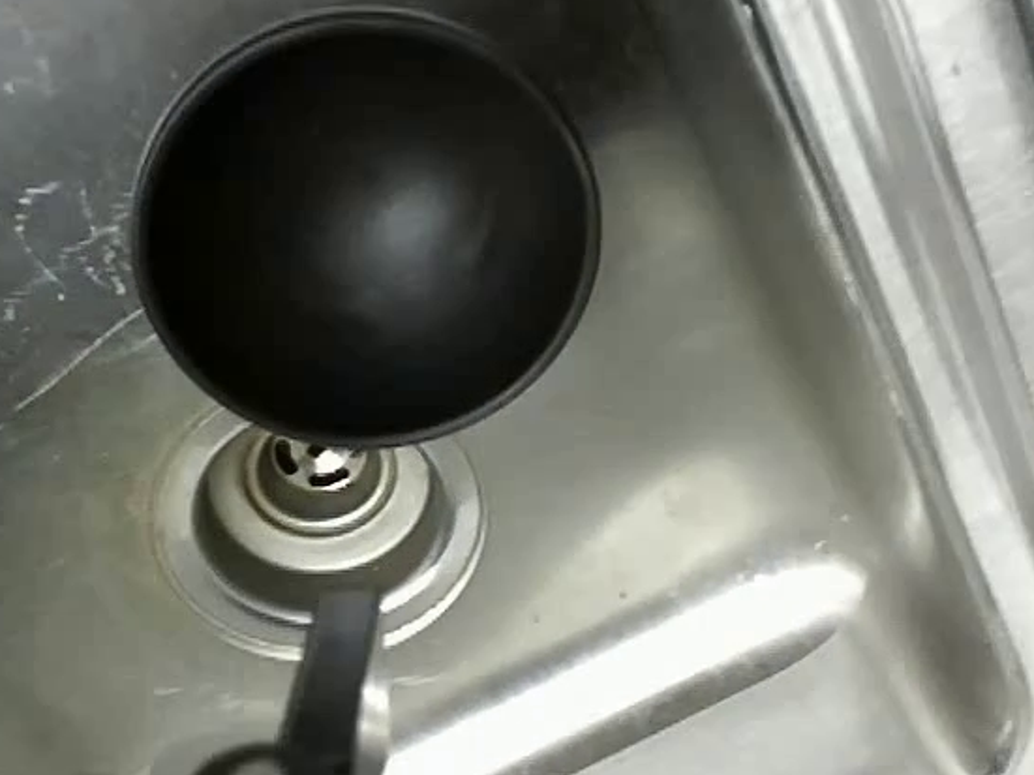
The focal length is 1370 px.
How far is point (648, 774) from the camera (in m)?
0.503
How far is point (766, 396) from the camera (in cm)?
46.0
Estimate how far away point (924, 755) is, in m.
0.426
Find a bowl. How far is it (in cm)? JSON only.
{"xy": [366, 231], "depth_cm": 37.9}
